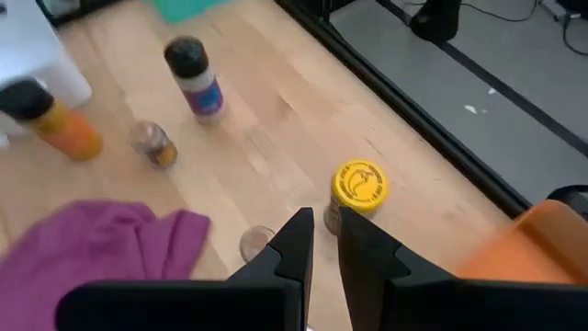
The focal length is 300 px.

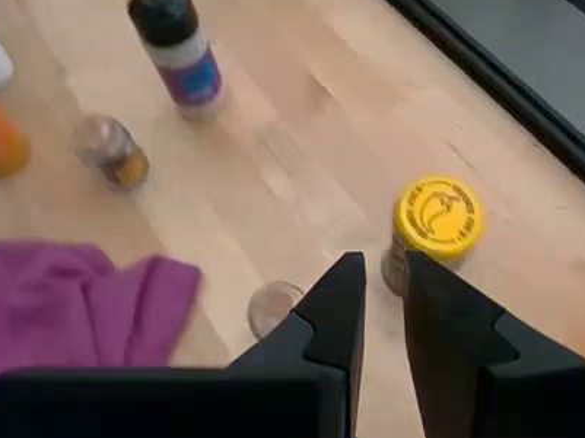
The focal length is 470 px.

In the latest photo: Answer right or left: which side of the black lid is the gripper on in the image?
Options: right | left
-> right
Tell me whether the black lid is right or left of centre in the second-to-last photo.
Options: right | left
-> left
